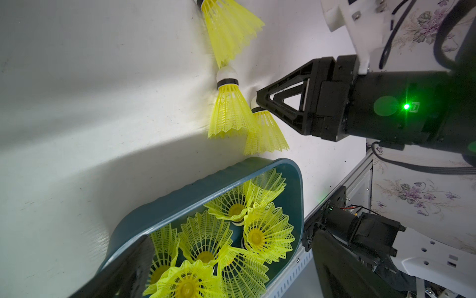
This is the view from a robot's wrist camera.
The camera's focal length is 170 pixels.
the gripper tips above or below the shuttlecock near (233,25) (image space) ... below
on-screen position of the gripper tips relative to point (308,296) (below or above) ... above
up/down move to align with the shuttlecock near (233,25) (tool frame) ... up by 11 cm
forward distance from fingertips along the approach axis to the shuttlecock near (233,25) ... 14 cm
